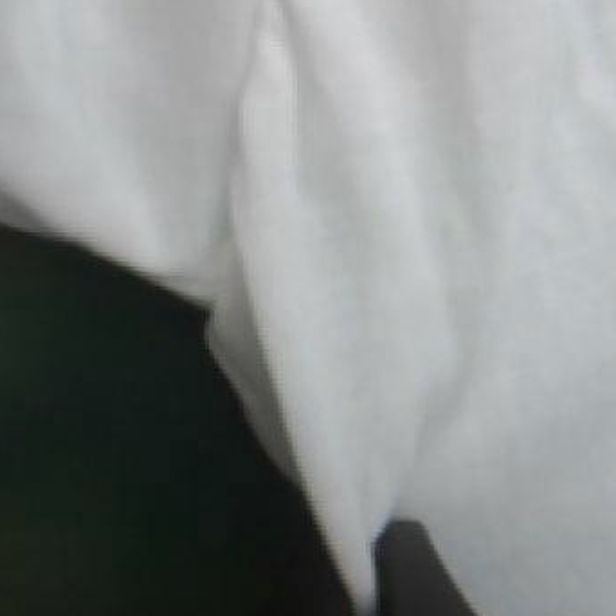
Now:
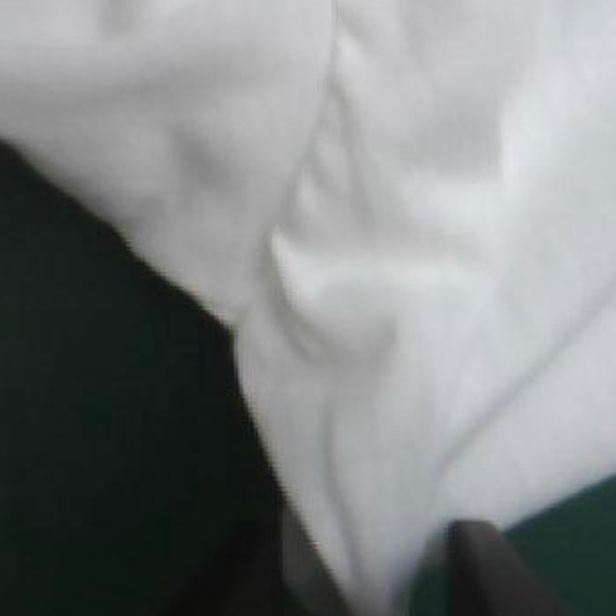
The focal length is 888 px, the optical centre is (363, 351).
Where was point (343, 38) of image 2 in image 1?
out of view
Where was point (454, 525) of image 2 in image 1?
on the gripper
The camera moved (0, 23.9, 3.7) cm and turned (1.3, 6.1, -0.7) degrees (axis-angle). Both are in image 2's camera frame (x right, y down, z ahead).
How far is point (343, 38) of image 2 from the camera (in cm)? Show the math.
In image 1: out of view, so can't triangulate
Estimated depth ≈ 12.5 cm
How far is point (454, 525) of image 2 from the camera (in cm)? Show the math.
In image 1: it moves with the camera, so can't triangulate
Estimated depth ≈ 11.6 cm
